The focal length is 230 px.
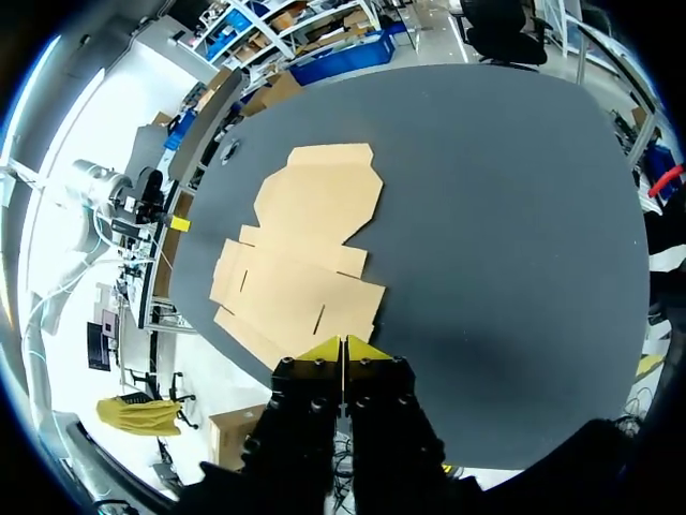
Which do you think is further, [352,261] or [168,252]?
[168,252]

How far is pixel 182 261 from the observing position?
0.59 metres

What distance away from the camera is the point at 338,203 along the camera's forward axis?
1.121 ft

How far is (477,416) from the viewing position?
17.6 centimetres

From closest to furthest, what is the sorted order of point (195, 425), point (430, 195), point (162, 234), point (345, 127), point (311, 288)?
1. point (430, 195)
2. point (311, 288)
3. point (345, 127)
4. point (162, 234)
5. point (195, 425)

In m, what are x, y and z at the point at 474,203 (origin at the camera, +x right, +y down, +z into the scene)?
(0.162, -0.069, 0.245)

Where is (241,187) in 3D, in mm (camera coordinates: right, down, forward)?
(-262, -179, 507)

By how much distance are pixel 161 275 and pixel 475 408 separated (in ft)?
5.49

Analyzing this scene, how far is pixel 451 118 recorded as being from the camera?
0.29 meters

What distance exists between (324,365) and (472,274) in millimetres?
213

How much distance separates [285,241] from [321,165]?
0.15 metres

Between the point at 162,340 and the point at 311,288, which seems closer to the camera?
the point at 311,288

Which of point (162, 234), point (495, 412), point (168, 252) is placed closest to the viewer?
point (495, 412)

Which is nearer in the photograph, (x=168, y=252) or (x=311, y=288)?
(x=311, y=288)

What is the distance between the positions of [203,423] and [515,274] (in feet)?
9.00

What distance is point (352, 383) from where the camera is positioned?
72 mm

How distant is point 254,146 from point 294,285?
451mm

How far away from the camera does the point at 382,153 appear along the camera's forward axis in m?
0.33

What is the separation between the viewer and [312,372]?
0.251 feet

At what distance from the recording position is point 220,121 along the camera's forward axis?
163.7cm

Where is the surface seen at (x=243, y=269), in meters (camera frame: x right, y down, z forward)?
(-0.199, 0.023, 0.411)

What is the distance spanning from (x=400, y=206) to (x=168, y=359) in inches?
132.32

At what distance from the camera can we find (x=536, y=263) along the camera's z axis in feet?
0.63
